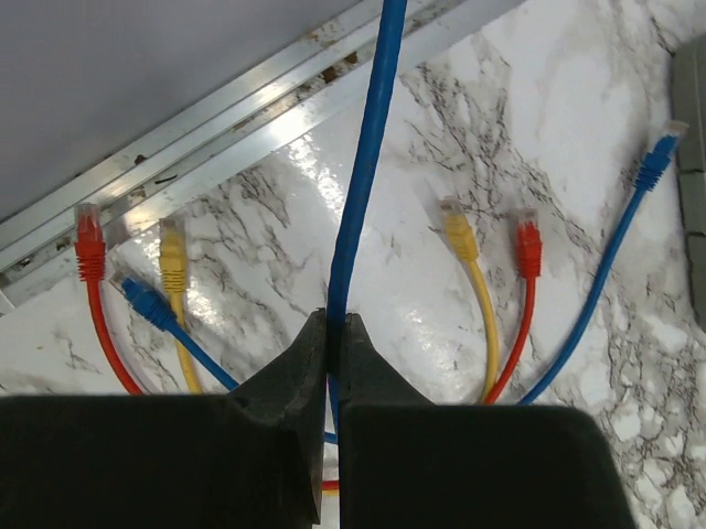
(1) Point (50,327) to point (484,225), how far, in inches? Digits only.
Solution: 10.5
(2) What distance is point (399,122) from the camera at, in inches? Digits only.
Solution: 10.1
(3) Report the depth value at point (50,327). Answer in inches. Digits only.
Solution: 9.8
